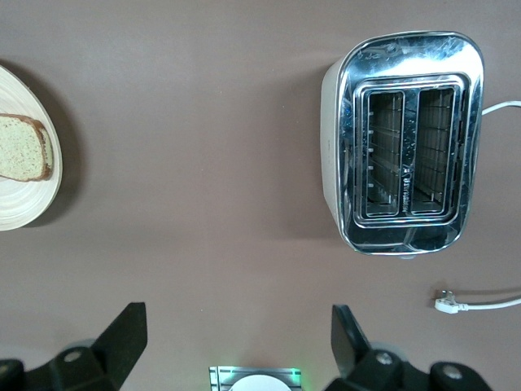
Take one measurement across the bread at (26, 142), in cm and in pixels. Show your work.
Actual size: about 10.8 cm
Endpoints: (26, 116), (26, 181)
Apparent size = 181 - 116 = 65 px
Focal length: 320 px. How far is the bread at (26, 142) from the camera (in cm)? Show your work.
Distance from the camera = focal length * actual size / apparent size = 320 * 10.8 / 65 = 53.2 cm
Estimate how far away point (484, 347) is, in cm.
62.4
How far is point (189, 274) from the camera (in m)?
0.613
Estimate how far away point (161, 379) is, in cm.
69.5
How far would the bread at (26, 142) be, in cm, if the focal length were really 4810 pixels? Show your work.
Distance from the camera = focal length * actual size / apparent size = 4810 * 10.8 / 65 = 799.2 cm
